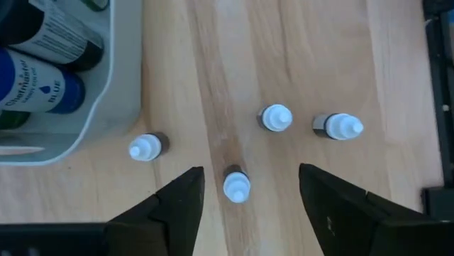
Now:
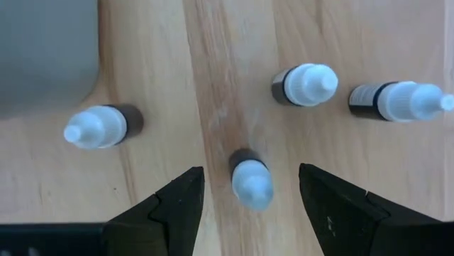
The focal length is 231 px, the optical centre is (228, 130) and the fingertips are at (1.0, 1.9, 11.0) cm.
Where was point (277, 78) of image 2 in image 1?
[259, 113]
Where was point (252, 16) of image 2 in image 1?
[241, 71]
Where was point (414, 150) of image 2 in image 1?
[364, 159]
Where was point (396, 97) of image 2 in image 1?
[334, 124]
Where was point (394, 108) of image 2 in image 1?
[333, 131]
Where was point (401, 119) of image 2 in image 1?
[340, 138]
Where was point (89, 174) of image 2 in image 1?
[132, 181]
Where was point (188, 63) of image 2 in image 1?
[199, 102]
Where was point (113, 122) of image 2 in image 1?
[154, 144]
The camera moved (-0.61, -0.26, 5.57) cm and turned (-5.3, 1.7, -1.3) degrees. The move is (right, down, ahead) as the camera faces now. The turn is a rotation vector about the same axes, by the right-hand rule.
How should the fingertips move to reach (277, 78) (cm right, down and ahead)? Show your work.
Match in image 1: (259, 113)
Lens distortion: small
With the camera's turn undone = (259, 113) rotated by (5.3, -1.7, 1.3) degrees = (253, 92)
Parallax in x = 253 − 277 = -24 px
Pixels from centre = 253 − 228 = 25 px
Depth = (focal length × move right − pixels from centre × move ahead) ÷ parallax = (231 × (-0.61) − 25 × 5.57) ÷ (-24) = (-140.91 − 139.25) ÷ (-24) = -280.16 ÷ (-24) = 11.7 cm
Right of the camera = (x − centre x) × depth ÷ focal length = (277 − 228) × 11.7 ÷ 231 = 2.5 cm
Down from the camera = (y − centre y) × depth ÷ focal length = (78 − 130) × 11.7 ÷ 231 = -2.6 cm
Offset = (right, down, depth) − fingertips = (2.5, -2.6, 11.7) − (1.0, 1.9, 11.0) = (1.5, -4.5, 0.7) cm
Would closing now pinch that exact spot? no
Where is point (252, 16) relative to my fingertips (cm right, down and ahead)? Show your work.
Match in image 1: (241, 71)
Lens distortion: small
With the camera's turn undone = (241, 71) rotated by (5.3, -1.7, 1.3) degrees = (236, 48)
Parallax in y = 48 − 16 = 32 px
Pixels from centre = 48 − 130 = -82 px
Depth = (focal length × move down − pixels from centre × move ahead) ÷ parallax = (231 × (-0.26) − (-82) × 5.57) ÷ 32 = (-60.06 − (-456.74)) ÷ 32 = 396.68 ÷ 32 = 12.4 cm
Right of the camera = (x − centre x) × depth ÷ focal length = (252 − 228) × 12.4 ÷ 231 = 1.3 cm
Down from the camera = (y − centre y) × depth ÷ focal length = (16 − 130) × 12.4 ÷ 231 = -6.1 cm
Offset = (right, down, depth) − fingertips = (1.3, -6.1, 12.4) − (1.0, 1.9, 11.0) = (0.3, -8.0, 1.4) cm
Would closing now pinch that exact spot? no
